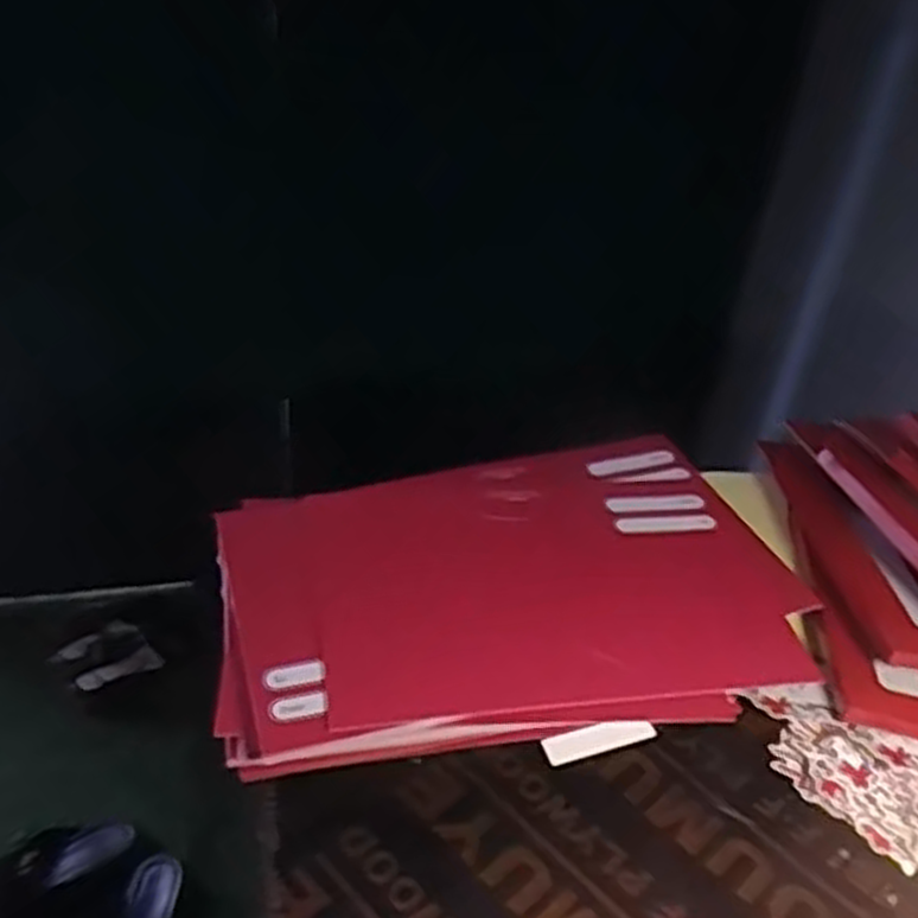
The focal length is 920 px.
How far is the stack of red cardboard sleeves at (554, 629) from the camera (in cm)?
53.3
